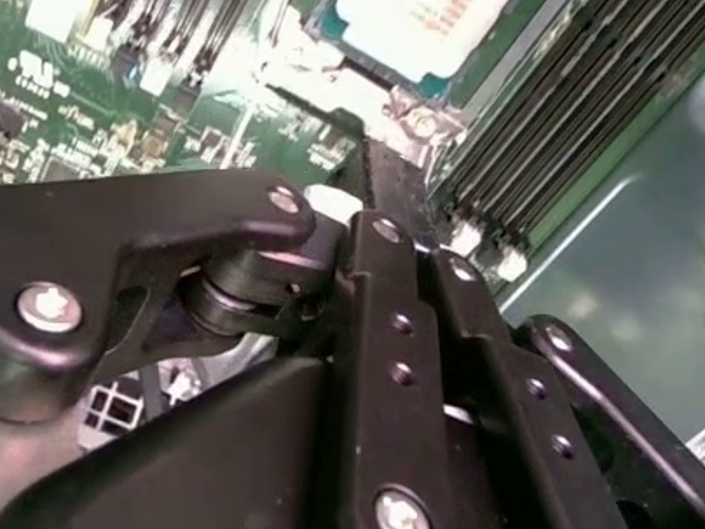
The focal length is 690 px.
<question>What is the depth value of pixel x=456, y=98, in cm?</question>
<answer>22.5 centimeters.</answer>
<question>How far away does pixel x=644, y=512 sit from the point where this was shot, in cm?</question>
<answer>10.4 centimeters.</answer>
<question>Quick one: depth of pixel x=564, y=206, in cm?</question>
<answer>25.0 centimeters.</answer>
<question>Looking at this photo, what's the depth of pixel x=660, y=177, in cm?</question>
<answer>22.4 centimeters.</answer>
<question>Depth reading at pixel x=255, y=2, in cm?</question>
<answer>20.7 centimeters.</answer>
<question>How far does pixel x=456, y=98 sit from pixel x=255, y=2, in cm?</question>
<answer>7.1 centimeters.</answer>
